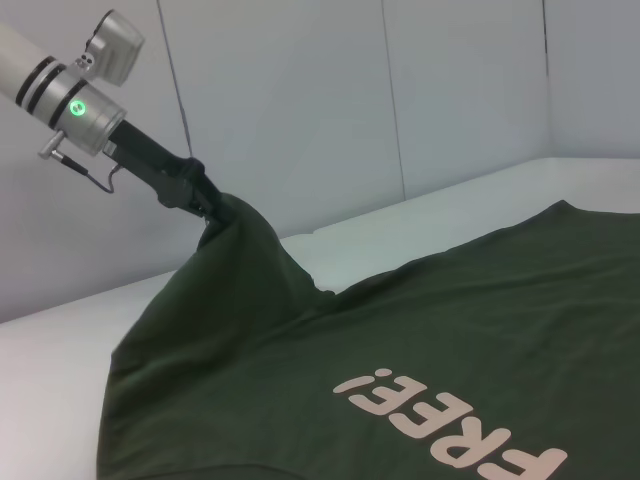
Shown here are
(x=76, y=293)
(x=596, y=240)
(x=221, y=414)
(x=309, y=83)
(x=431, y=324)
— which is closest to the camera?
(x=221, y=414)

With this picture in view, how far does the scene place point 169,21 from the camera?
2.869 ft

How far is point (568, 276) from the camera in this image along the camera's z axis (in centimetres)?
61.1

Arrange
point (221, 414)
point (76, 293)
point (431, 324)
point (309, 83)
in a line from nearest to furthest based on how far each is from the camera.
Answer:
point (221, 414) → point (431, 324) → point (76, 293) → point (309, 83)

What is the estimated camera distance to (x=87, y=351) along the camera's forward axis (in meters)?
0.647

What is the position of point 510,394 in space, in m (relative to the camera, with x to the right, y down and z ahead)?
(0.126, 0.105, 0.418)

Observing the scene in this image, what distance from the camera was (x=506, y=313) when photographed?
0.547 m

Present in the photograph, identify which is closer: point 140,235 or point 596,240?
point 596,240

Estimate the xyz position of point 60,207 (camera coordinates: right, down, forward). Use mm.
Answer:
(-364, -47, 838)

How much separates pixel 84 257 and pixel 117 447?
0.487m

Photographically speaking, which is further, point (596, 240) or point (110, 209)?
point (110, 209)

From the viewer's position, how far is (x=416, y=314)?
57.6 centimetres

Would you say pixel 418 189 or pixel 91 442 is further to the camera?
pixel 418 189

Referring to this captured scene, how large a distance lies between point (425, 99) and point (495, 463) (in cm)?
86.8

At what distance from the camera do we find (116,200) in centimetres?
87.2

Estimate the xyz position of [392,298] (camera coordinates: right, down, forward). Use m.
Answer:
(0.069, 0.059, 0.625)

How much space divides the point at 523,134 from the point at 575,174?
0.205 metres

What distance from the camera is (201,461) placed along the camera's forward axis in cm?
39.5

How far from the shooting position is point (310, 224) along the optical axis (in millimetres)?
1038

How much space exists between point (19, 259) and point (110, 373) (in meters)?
0.372

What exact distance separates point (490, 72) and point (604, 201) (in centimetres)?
42.0

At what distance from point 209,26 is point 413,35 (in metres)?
0.379

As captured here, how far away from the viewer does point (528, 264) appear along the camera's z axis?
66.5 cm
